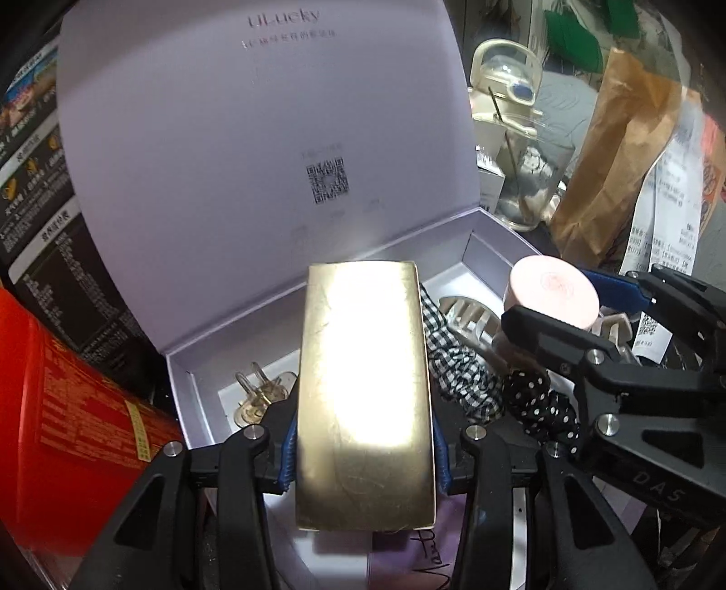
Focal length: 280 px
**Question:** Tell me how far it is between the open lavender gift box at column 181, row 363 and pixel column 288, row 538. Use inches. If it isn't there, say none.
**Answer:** 4.4

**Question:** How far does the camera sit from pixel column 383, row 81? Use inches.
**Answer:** 4.2

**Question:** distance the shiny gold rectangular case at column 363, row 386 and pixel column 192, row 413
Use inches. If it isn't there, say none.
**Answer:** 3.4

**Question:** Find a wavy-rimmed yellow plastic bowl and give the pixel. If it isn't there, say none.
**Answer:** none

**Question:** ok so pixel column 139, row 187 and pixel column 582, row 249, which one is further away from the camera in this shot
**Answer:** pixel column 582, row 249

